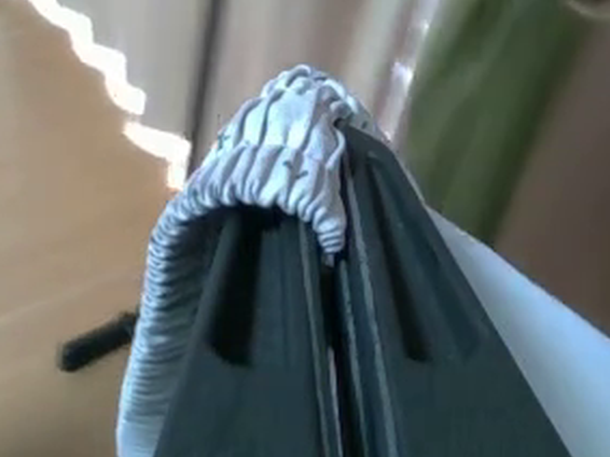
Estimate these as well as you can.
Query: checking depth order, point (37, 257) or point (63, 111) nearer the camera?
Result: point (37, 257)
Query: Is point (57, 208) less than 2000 millimeters from the camera?
Result: yes
Query: In the actual world, point (63, 111) is how far from point (559, 236) in mm?
Result: 1084 millimeters
Query: Find the distance between point (559, 236) and the camera. Measure in mm.
Result: 780 millimeters
Query: How far away from the viewer does point (253, 74) sit in mm?
Result: 1012 millimeters
Query: When you look at this photo, can you tell me which of the two, point (522, 244) or point (80, 404), is positioned farther away from the camera that took it?
Result: point (80, 404)
Query: Quick check: how far is point (522, 244) from point (37, 257) in mm?
Result: 830 millimeters
